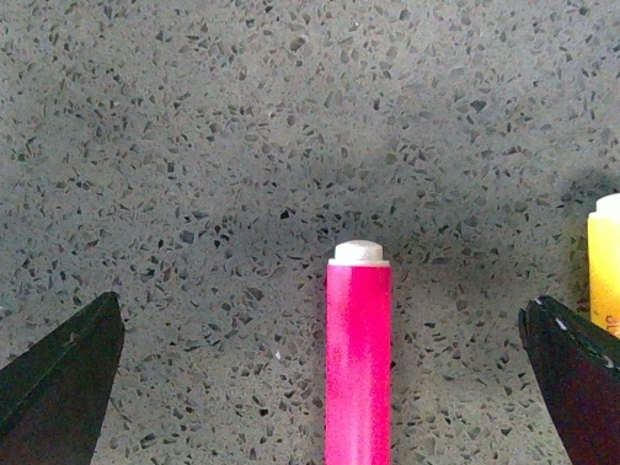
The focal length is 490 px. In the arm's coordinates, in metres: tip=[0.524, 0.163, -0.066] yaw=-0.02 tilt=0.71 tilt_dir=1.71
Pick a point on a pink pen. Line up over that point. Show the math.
Pink pen: pixel (357, 378)
Going straight down, the gripper lands at: (316, 305)
Error right in the image ~ 0.009 m
Error up in the image ~ -0.016 m
Image right, in the arm's axes = (cos(yaw), sin(yaw)) = (cos(-0.02), sin(-0.02)) = (1.000, -0.020)
Image up, in the arm's axes = (-sin(yaw), cos(yaw)) = (0.020, 1.000)
Move = error right * image right + error up * image up = 0.009 * (1.000, -0.020) + (-0.016) * (0.020, 1.000) = (0.009, -0.016) m
New position = tip + move = (0.524, 0.163) + (0.009, -0.016) = (0.533, 0.147) m
Distance to move = sqrt(0.009**2 + (-0.016)**2) = 0.018 m
Lined up before moving (within 0.02 m)? 0.018 < 0.02, so yes
